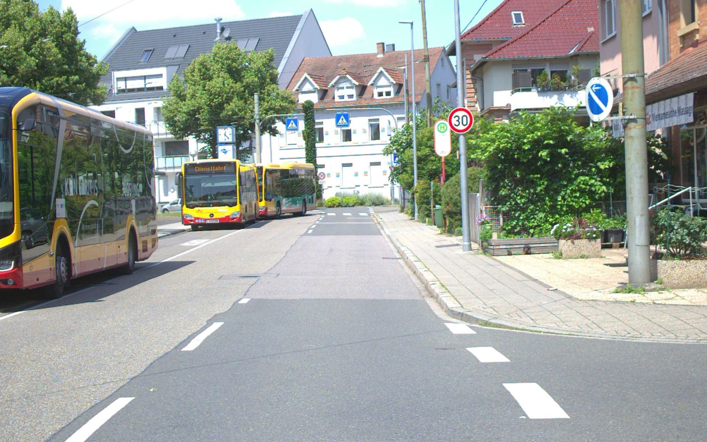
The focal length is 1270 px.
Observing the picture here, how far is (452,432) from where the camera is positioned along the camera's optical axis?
780 centimetres

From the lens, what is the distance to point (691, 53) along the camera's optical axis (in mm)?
27623

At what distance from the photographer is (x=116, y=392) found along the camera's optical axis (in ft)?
32.4

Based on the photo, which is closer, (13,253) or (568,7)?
(13,253)

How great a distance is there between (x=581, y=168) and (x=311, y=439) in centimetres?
2120

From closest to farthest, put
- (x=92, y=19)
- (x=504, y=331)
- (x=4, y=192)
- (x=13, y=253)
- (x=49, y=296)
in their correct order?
(x=504, y=331)
(x=13, y=253)
(x=4, y=192)
(x=49, y=296)
(x=92, y=19)

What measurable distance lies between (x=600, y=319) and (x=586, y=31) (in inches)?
1897

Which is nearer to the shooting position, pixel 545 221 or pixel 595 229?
pixel 595 229

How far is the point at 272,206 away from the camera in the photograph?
221 ft

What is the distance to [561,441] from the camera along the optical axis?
7585 mm

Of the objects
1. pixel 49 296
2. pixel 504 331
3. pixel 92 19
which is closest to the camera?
pixel 504 331

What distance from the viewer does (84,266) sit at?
2101 centimetres

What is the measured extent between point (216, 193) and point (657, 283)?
4096 cm

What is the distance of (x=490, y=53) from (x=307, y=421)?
57.6 metres

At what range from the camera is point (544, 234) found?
93.1 feet

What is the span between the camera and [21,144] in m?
17.9

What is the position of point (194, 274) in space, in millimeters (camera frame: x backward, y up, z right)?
(-25005, -1058, -3141)

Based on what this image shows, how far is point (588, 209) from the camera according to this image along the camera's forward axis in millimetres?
28290

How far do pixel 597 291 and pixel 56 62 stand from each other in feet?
176

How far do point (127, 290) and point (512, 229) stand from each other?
10.3 meters

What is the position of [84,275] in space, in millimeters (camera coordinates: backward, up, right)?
(-21021, -895, -4470)

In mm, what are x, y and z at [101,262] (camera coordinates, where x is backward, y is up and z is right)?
(-22297, -727, -4425)

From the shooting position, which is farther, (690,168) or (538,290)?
(690,168)
